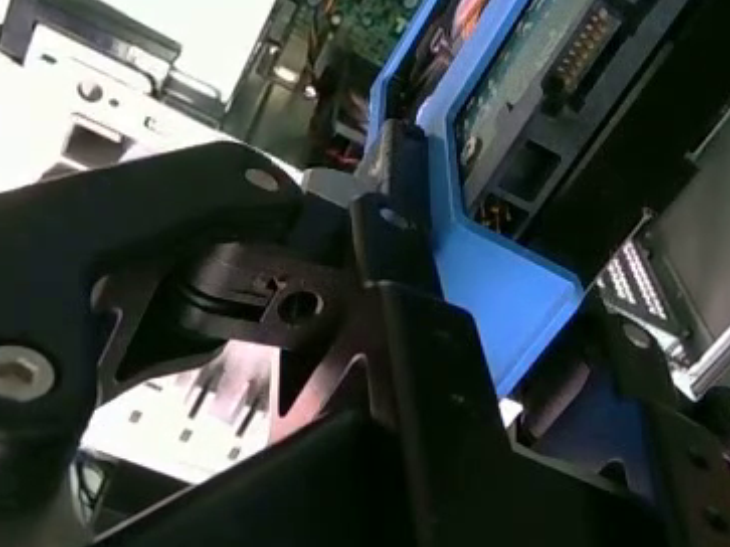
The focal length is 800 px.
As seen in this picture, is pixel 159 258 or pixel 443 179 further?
pixel 443 179

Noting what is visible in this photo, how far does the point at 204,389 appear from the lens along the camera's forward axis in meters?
0.56

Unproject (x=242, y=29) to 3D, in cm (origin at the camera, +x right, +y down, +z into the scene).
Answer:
(-4.4, -8.8, 28.8)

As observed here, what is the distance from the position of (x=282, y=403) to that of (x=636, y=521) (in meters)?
0.05

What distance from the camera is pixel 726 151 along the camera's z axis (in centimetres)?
43.1

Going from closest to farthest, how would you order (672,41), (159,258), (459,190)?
(159,258)
(672,41)
(459,190)

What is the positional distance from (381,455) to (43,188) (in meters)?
0.05

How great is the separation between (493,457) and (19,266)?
5.1cm

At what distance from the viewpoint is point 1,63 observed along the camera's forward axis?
0.939 feet

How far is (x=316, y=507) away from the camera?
74mm

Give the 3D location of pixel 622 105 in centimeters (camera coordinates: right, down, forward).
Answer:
(4.0, -2.6, 12.1)

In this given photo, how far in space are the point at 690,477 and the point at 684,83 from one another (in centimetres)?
6.0

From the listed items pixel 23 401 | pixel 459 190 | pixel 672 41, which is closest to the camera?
pixel 23 401

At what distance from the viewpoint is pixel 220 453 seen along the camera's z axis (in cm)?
62.5

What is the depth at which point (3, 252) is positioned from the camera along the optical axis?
81mm

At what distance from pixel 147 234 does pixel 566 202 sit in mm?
69

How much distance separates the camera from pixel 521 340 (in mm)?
132

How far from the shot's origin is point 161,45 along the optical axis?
291 mm

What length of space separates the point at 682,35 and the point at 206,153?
72 millimetres

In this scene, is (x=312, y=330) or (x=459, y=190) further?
(x=459, y=190)

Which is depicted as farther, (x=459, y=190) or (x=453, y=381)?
(x=459, y=190)

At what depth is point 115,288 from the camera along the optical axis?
0.305 feet

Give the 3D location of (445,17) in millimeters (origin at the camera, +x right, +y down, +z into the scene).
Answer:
(22, -69, 213)
